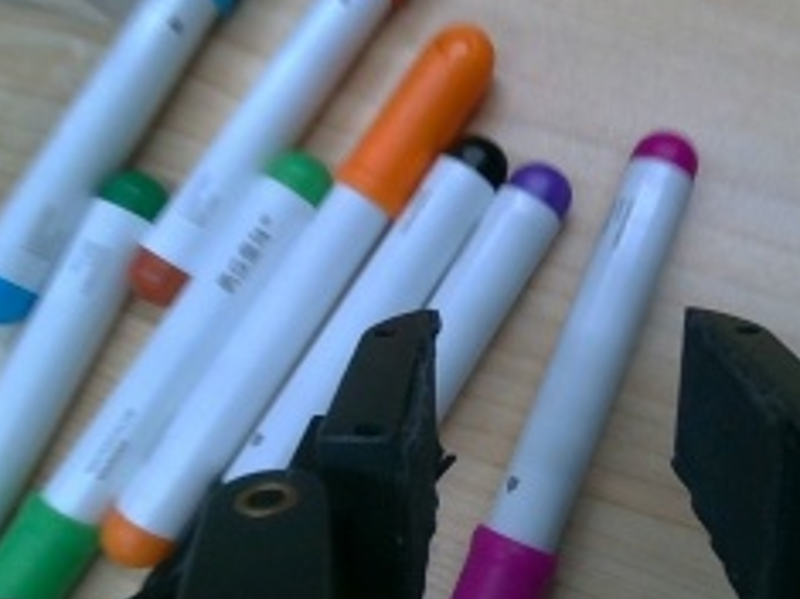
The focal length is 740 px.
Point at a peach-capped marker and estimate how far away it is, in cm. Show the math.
Pixel: (430, 107)
Edge pixels: (115, 561), (480, 31)
Size in pixels = sqrt((480 - 115)^2 + (561 - 31)^2) = 644 px
Actual size ≈ 13.5 cm
Depth = focal length * actual size / size in pixels = 740 * 13.5 / 644 = 15.5 cm
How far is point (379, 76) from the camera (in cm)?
17.9
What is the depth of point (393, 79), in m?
0.178
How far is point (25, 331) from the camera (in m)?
0.158
